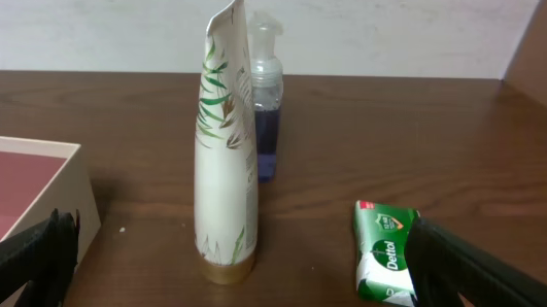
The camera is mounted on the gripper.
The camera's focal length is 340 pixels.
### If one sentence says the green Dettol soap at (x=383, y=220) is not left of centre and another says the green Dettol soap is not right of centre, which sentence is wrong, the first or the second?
the second

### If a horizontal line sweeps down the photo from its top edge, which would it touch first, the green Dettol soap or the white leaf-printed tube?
the white leaf-printed tube

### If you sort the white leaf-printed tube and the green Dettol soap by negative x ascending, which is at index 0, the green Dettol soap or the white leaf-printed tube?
the green Dettol soap

